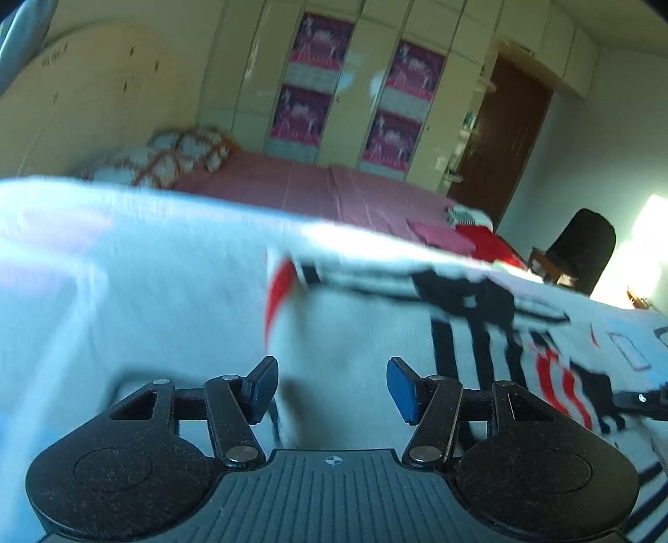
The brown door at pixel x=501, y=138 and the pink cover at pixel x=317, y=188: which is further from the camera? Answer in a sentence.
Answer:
Of the brown door at pixel x=501, y=138 and the pink cover at pixel x=317, y=188, the more remote from the camera is the brown door.
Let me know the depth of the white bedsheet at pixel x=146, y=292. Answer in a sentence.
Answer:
By my estimate, the white bedsheet at pixel x=146, y=292 is 0.20 meters from the camera.
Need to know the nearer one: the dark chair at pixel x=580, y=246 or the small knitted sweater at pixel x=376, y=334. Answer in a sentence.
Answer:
Depth-wise, of the dark chair at pixel x=580, y=246 and the small knitted sweater at pixel x=376, y=334, the nearer is the small knitted sweater.
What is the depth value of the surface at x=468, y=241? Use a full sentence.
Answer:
The distance between the camera and the surface at x=468, y=241 comes out to 1.28 meters.
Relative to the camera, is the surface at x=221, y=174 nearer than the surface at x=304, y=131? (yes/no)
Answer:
Yes
